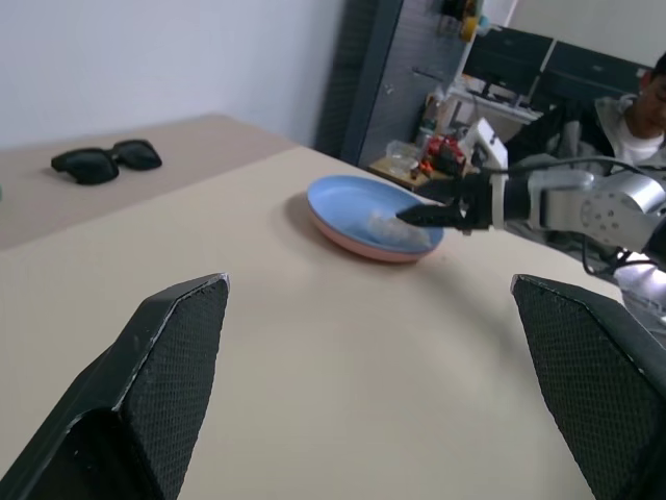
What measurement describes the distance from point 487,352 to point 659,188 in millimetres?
215

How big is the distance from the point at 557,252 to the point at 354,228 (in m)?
0.368

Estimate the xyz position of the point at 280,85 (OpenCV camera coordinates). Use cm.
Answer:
(-12.5, -40.1, 98.6)

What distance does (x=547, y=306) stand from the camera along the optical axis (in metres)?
0.085

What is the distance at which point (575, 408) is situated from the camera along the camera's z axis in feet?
0.246

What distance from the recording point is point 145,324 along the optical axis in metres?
0.071

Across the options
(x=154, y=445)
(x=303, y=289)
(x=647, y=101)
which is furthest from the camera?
(x=647, y=101)

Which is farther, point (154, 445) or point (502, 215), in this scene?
point (502, 215)

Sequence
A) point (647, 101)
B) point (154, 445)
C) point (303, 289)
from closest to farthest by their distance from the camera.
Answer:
point (154, 445) → point (303, 289) → point (647, 101)

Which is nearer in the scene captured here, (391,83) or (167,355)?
(167,355)

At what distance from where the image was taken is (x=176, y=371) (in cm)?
7.3

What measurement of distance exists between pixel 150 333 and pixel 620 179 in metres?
0.445

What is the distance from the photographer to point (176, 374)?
0.073m

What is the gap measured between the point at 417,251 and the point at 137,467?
0.451m

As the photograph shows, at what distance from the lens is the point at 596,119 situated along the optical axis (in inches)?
48.13

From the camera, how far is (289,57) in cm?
97.2

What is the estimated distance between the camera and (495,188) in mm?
428

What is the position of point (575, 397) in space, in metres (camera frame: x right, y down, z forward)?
(0.045, 0.027, 0.076)

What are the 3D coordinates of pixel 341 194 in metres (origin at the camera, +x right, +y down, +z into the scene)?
(0.014, -0.085, 0.609)

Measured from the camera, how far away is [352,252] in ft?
1.632

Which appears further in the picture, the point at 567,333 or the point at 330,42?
the point at 330,42

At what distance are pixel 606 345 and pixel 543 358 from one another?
1.9 centimetres
